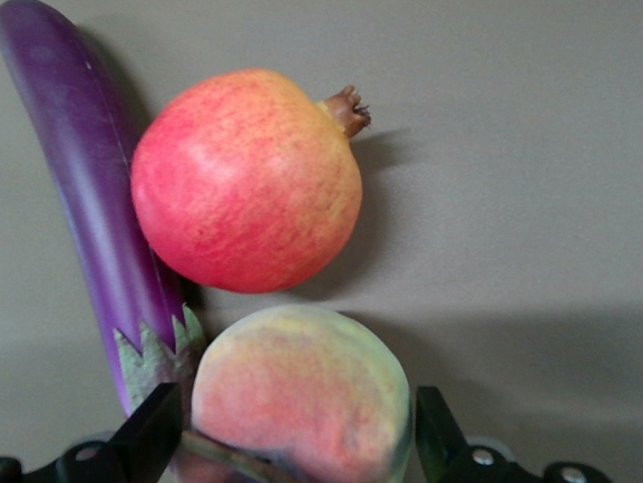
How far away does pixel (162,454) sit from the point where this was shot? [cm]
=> About 13.4 centimeters from the camera.
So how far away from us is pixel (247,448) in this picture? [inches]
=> The camera is 5.2 inches from pixel (247,448).
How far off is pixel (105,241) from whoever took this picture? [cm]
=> It's 17.5 centimeters away.
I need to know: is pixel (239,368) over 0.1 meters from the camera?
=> Yes
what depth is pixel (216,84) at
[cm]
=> Its depth is about 13.9 centimeters.
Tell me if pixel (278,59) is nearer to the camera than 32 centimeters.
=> Yes
